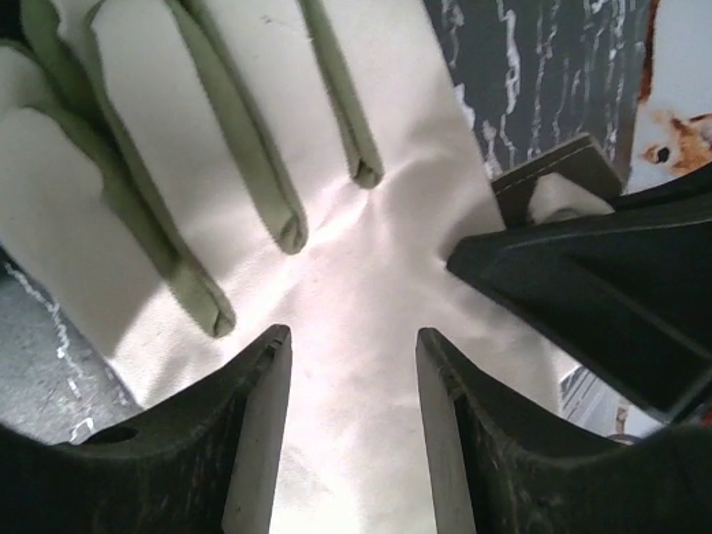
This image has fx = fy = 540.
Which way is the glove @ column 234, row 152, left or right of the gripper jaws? Left.
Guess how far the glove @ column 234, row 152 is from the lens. ~13.9 cm.
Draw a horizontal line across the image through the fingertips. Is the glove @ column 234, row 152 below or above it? Above.
